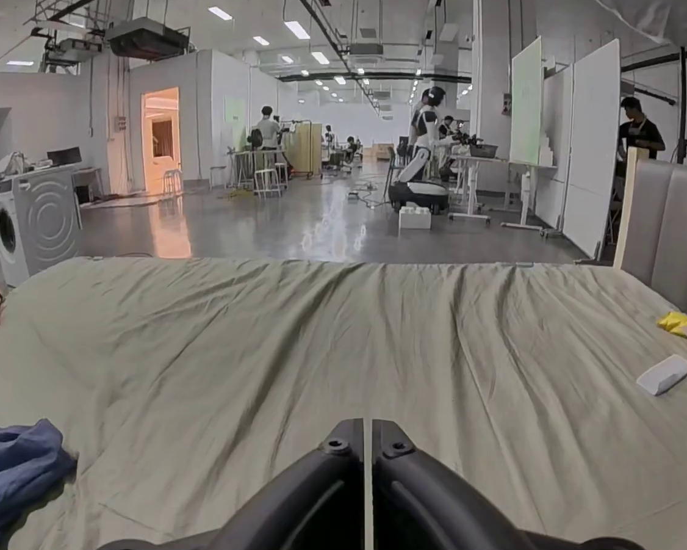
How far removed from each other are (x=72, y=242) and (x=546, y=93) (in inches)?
194.85

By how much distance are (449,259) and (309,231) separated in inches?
60.79

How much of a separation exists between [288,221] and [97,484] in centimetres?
378.0

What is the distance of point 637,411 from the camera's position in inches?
13.41

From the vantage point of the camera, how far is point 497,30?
4.41 m

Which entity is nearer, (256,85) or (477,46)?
(477,46)

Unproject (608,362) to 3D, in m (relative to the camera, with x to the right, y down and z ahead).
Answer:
(0.437, 0.147, 0.450)

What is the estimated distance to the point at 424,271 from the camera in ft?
2.83

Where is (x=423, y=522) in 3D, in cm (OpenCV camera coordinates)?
(1.7, 5.6, 6.4)

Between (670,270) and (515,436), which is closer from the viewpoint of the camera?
(515,436)

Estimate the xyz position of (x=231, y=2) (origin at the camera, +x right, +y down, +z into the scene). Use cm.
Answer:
(-239.1, -551.9, 541.8)

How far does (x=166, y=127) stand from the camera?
6.53m

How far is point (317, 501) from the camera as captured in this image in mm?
69

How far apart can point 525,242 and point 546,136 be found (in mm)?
1370

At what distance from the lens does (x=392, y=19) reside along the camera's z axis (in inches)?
238.02

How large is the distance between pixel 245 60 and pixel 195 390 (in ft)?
26.77

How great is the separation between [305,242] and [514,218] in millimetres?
2546

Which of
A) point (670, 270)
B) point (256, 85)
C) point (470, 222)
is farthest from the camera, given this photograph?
point (256, 85)

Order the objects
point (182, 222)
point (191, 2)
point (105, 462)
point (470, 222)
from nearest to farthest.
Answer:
1. point (105, 462)
2. point (470, 222)
3. point (182, 222)
4. point (191, 2)

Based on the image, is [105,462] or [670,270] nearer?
[105,462]

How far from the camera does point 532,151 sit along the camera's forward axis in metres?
3.17

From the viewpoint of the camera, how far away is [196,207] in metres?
4.98

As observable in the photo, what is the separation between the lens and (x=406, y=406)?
0.42 metres
